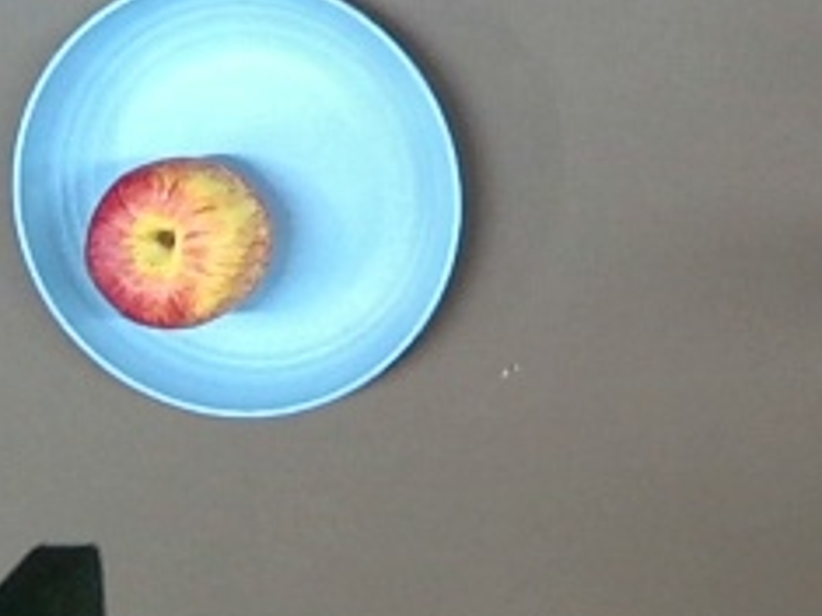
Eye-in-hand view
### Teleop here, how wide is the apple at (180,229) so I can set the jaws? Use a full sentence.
Width-wise, the apple at (180,229) comes in at 0.074m.

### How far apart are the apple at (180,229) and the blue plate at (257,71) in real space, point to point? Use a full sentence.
The distance from the apple at (180,229) to the blue plate at (257,71) is 0.085m.

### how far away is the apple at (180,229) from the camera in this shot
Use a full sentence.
The distance between the lens and the apple at (180,229) is 0.555m.

